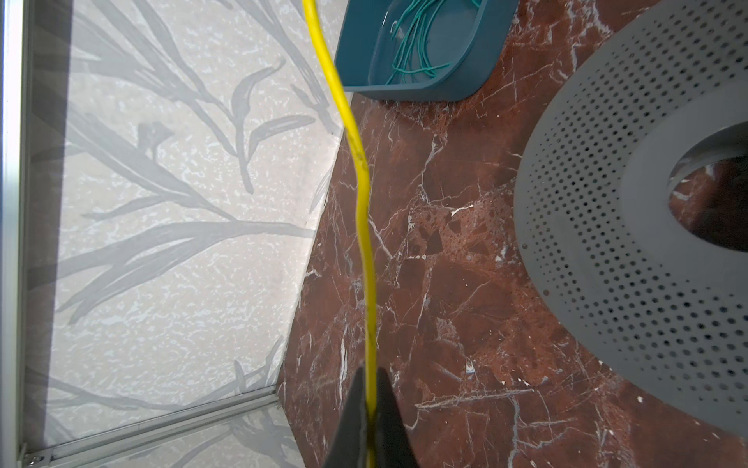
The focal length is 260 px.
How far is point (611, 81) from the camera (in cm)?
15.1
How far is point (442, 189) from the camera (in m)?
0.312
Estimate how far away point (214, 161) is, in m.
0.421
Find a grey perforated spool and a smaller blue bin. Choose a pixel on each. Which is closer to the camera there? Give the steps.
Grey perforated spool: pixel (645, 291), depth ~ 13.4 cm
Smaller blue bin: pixel (362, 52), depth ~ 40.7 cm
Depths: 13.4 < 40.7
Closer: grey perforated spool
